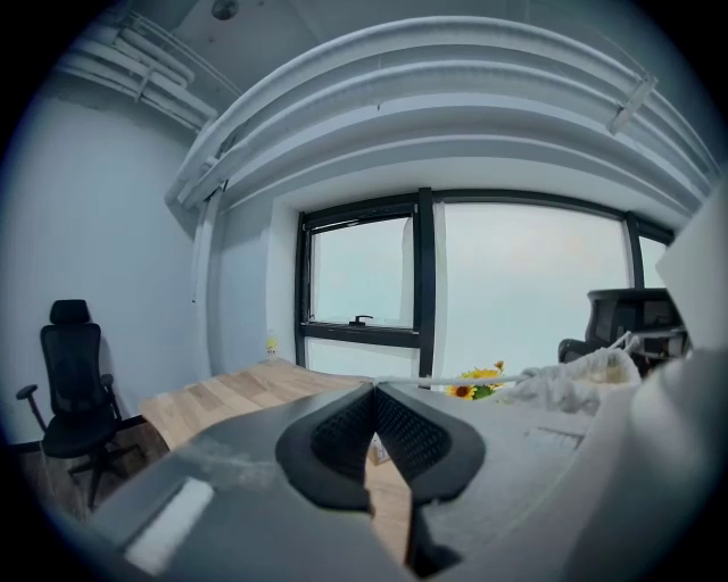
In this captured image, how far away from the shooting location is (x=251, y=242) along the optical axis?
105.8 cm

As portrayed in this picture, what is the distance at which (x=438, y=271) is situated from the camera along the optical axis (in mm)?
944

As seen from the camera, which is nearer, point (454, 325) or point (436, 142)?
point (436, 142)

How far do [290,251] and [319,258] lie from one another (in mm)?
214

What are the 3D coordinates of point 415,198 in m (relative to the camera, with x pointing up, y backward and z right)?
(0.586, -0.942, 0.291)

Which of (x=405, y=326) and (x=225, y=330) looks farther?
(x=225, y=330)

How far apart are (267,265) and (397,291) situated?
0.83 m

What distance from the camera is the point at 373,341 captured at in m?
1.06

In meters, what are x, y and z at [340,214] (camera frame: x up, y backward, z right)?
(0.560, -1.120, -0.188)

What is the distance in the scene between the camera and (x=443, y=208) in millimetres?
929

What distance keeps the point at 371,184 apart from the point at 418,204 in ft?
0.97

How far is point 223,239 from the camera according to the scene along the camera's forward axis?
1239 millimetres

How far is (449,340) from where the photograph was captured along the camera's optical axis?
94.4cm

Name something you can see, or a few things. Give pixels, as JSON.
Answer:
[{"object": "window", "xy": [362, 280]}]

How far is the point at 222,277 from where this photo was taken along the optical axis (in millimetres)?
1212

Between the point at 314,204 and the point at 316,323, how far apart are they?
86.8 centimetres

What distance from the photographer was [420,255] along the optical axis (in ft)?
3.01

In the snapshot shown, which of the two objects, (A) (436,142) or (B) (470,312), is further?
(B) (470,312)
